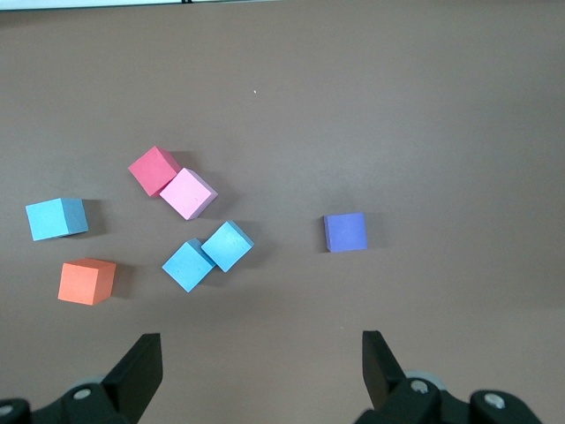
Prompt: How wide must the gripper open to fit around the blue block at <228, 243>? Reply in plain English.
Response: I'd say 6.7 cm.

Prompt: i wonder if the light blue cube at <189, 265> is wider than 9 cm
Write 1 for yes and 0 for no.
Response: 0

